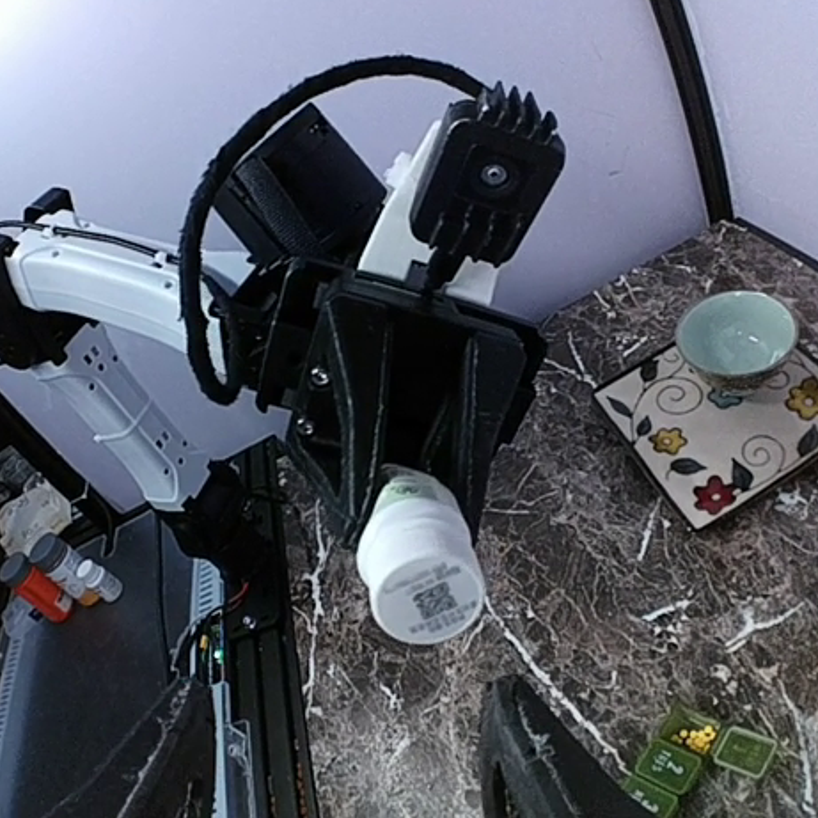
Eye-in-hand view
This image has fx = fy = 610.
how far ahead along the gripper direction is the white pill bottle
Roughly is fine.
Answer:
Roughly 4 centimetres.
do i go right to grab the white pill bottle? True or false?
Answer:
True.
